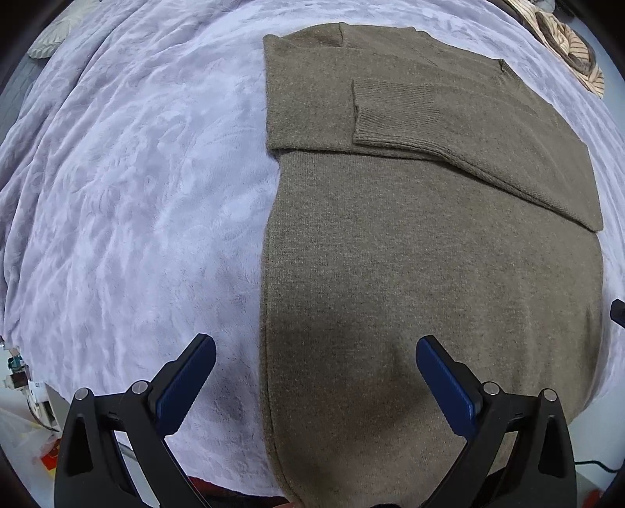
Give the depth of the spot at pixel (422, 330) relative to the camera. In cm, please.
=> 15.3 cm
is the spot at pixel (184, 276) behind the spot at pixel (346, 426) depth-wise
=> yes
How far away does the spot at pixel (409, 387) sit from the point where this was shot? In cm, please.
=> 14.4 cm
